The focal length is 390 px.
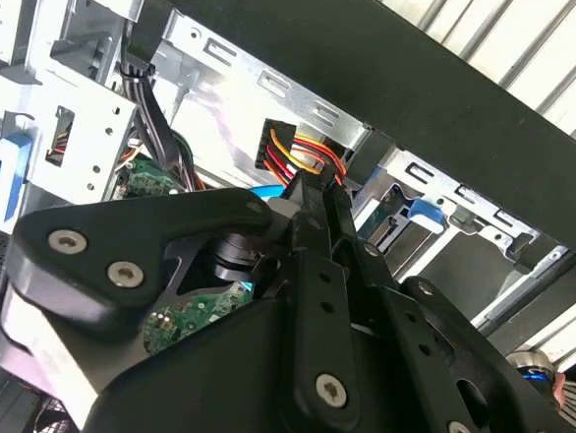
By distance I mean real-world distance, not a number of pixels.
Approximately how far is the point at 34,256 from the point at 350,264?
85 mm

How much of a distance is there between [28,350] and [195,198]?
0.05m

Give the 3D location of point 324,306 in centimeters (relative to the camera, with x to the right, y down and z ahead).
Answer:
(0.8, 1.9, 8.3)

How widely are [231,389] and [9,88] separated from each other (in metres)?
0.16

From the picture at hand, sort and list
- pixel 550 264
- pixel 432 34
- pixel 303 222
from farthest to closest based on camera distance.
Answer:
1. pixel 432 34
2. pixel 550 264
3. pixel 303 222

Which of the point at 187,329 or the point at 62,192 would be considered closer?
the point at 62,192

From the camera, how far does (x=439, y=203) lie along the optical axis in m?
0.18

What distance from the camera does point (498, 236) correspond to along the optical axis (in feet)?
0.60

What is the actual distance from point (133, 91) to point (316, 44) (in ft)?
0.32

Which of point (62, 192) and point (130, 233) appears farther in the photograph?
point (62, 192)

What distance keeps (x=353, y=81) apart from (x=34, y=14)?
0.12m

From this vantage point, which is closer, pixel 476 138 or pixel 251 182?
pixel 476 138

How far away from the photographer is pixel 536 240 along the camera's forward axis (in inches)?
6.83

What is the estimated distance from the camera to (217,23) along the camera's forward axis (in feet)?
0.44

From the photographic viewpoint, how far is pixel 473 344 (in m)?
0.10

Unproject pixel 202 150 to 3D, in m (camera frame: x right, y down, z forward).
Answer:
(-0.074, -0.058, 0.342)

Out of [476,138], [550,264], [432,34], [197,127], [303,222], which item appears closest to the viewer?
[303,222]

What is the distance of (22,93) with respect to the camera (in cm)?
15.6

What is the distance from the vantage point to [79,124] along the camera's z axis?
0.538 feet

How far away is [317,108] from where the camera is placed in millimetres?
149

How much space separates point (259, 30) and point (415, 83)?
0.190ft

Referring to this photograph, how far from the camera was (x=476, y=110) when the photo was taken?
0.14 meters

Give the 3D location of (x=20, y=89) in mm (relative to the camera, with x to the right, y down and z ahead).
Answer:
(-106, -50, 154)
